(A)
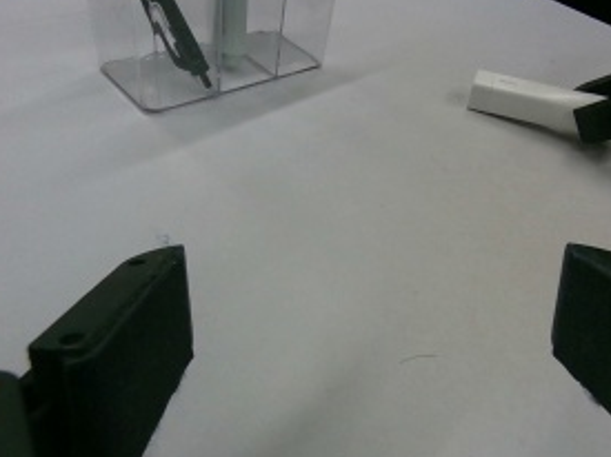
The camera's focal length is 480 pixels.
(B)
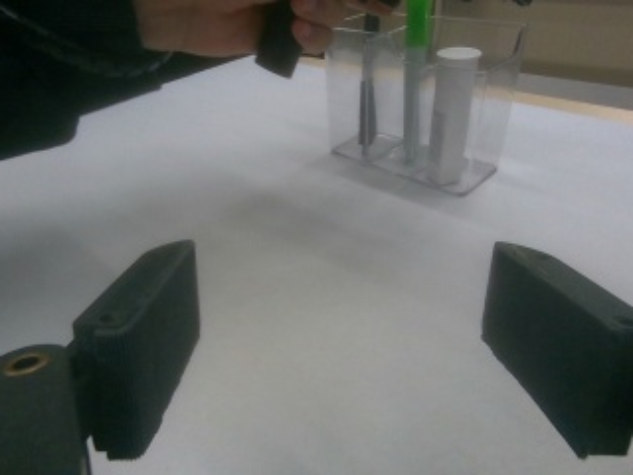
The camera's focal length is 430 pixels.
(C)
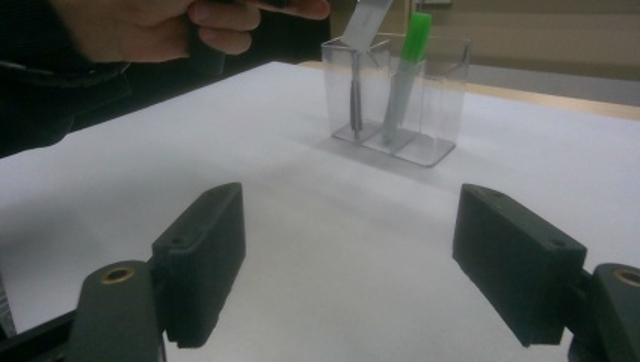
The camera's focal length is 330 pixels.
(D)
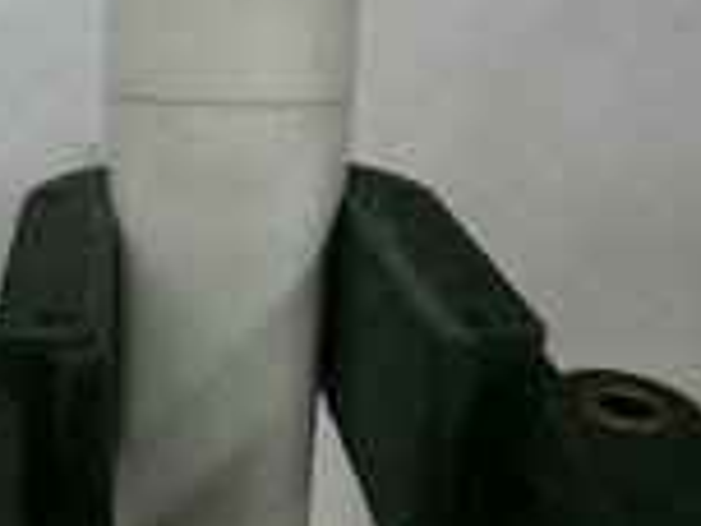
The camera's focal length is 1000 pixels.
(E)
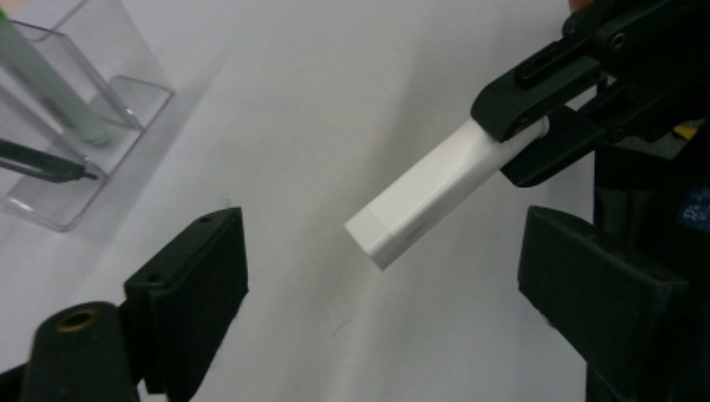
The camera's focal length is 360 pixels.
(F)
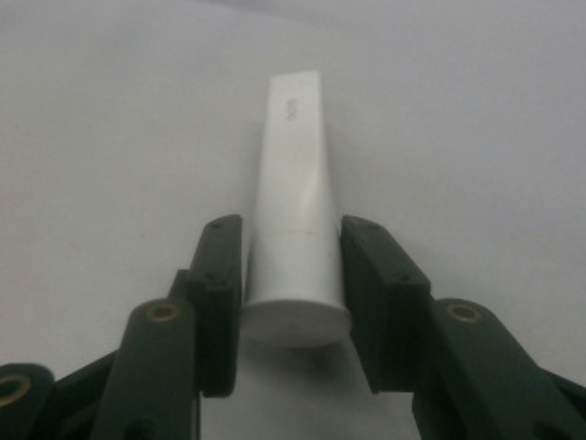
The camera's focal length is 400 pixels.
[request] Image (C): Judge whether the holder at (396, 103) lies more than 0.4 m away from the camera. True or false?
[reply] False.
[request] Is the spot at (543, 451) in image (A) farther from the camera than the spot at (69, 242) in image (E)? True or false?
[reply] False.
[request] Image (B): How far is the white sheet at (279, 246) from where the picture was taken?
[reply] About 0.272 m.
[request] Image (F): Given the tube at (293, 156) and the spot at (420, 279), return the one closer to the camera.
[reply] The spot at (420, 279).
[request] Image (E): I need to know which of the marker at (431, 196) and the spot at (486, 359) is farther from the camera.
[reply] The spot at (486, 359).
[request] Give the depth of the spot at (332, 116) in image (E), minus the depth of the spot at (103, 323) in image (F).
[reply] 0.149 m.
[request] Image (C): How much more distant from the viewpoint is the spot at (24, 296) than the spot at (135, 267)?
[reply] About 0.161 m.
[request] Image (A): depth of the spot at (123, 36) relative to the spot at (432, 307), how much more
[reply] About 0.047 m.
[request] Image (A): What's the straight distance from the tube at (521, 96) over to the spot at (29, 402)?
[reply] About 0.307 m.
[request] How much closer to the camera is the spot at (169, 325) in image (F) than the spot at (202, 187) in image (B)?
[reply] 0.277 m.
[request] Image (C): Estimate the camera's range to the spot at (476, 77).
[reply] About 1.621 m.
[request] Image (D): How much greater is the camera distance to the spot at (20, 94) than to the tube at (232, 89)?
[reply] About 0.196 m.
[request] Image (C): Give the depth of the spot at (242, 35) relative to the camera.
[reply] About 0.222 m.
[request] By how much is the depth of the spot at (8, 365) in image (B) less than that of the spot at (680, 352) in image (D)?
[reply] 0.203 m.
